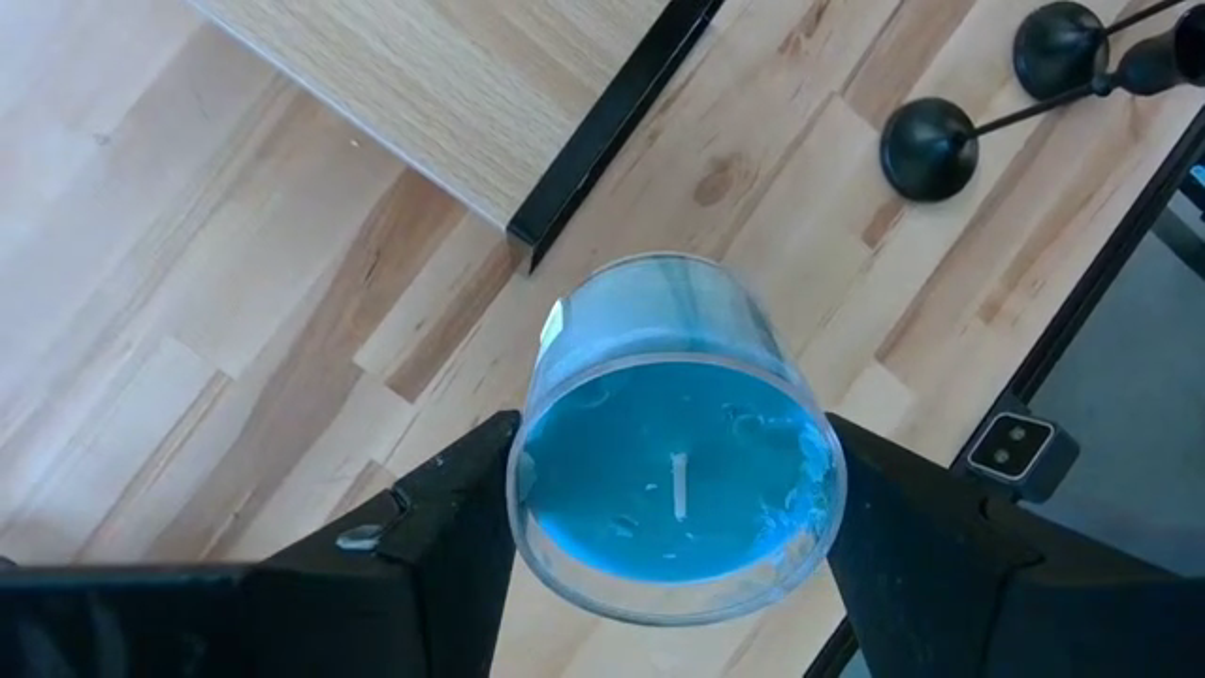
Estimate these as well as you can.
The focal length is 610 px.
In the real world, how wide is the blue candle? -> 4.8 cm
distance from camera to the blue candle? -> 9.1 cm
